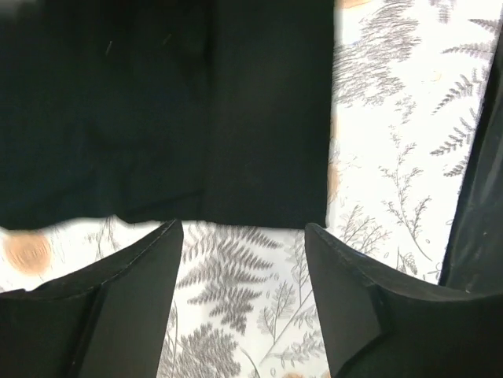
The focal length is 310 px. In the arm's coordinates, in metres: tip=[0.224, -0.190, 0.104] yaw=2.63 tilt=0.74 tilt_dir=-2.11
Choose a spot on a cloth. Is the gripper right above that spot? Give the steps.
Cloth: at (244, 318)
Going straight down, the gripper lands at: (241, 201)
Error right in the image ≈ 0.002 m
Error up in the image ≈ -0.100 m
Image right, in the arm's axes = (cos(yaw), sin(yaw)) = (cos(2.63), sin(2.63)) = (-0.872, 0.490)
Image up, in the arm's axes = (-sin(yaw), cos(yaw)) = (-0.490, -0.872)
Move = error right · image right + error up · image up = 0.002 · (-0.872, 0.490) + (-0.100) · (-0.490, -0.872) = (0.047, 0.088) m
Goal = tip + move = (0.224, -0.190) + (0.047, 0.088) = (0.271, -0.102) m
Distance to move = √(0.047² + 0.088²) = 0.100 m
Lined up (within 0.02 m)? 0.100 ≥ 0.02, so no
